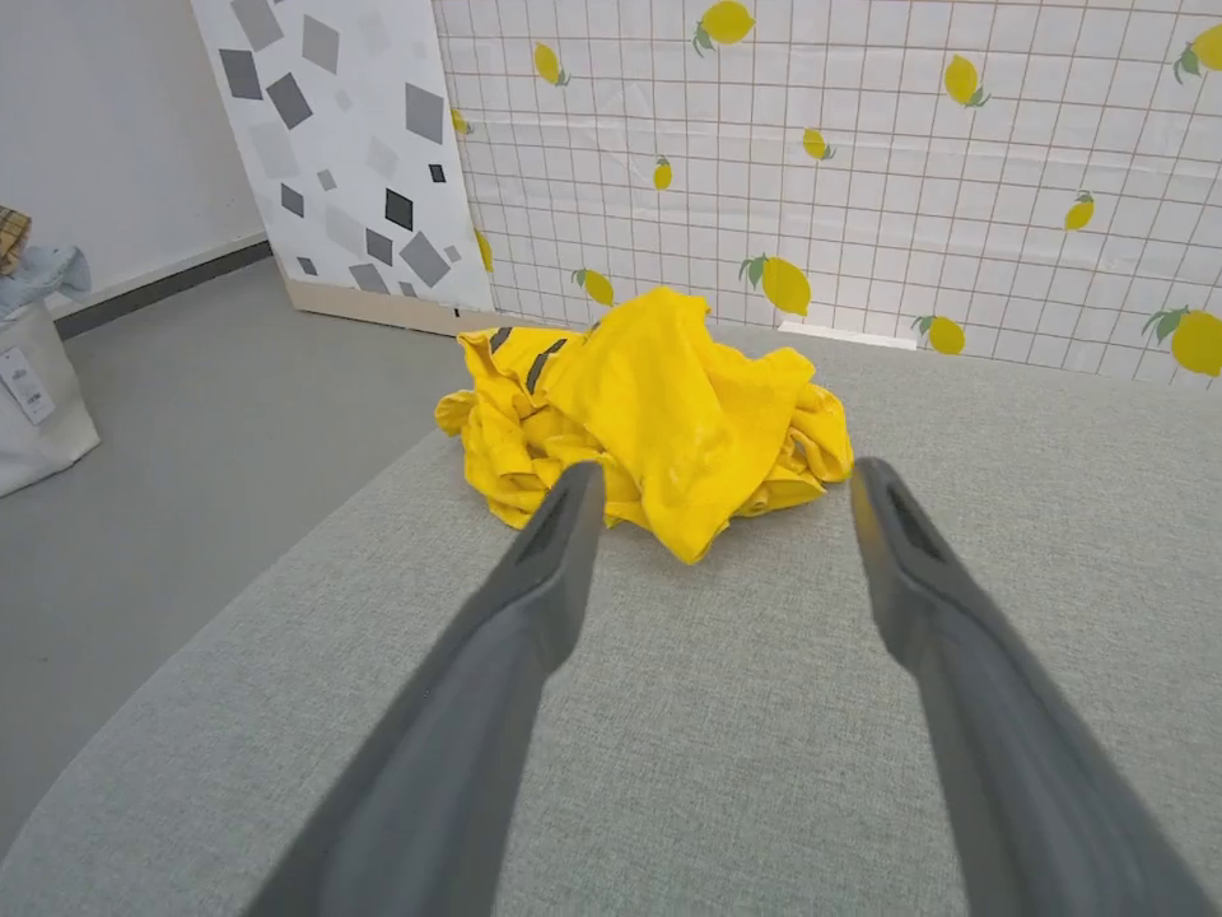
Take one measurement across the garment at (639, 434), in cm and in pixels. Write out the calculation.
Actual span ≈ 19.4 cm
Edge pixels: (466, 474), (827, 391)
Apparent span = sqrt((827 - 466)^2 + (474 - 391)^2) = 370 px
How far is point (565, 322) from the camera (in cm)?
116.4
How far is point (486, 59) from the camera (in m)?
0.943
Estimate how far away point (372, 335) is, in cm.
133.5
